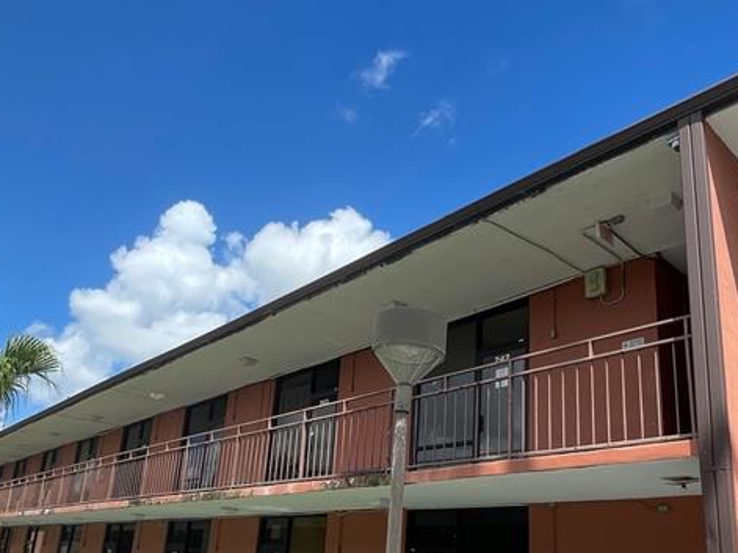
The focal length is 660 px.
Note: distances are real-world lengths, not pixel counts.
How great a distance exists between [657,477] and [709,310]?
1.67 meters

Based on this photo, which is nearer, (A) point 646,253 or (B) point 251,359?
(A) point 646,253

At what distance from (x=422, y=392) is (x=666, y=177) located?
4.37 m

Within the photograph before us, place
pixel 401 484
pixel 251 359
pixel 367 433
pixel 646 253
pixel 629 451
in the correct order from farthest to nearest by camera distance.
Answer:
pixel 251 359, pixel 367 433, pixel 646 253, pixel 629 451, pixel 401 484

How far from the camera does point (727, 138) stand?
630 centimetres

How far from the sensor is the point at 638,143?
6.31m

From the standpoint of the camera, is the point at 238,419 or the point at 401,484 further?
the point at 238,419

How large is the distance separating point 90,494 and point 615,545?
13.5 m

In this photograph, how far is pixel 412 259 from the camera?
8.50 metres

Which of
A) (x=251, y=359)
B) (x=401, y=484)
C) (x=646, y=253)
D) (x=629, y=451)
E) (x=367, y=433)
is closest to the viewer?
(x=401, y=484)

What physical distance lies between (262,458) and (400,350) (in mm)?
8353

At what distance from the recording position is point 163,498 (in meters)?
11.3

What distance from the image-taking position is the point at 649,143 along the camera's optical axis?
6.28 meters

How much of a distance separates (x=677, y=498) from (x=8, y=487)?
72.1 ft

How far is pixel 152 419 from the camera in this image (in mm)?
18165

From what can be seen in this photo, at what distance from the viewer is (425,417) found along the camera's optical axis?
9.37 metres

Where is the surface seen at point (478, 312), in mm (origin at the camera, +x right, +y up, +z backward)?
(1647, -618, -9904)

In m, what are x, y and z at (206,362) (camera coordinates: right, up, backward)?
(-3.19, -1.79, -12.96)

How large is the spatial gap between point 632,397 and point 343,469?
16.0ft

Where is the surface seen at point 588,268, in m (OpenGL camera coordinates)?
(2.79, 0.02, -8.48)

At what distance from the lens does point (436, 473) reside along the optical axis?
22.4 ft

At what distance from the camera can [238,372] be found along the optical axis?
1358 cm
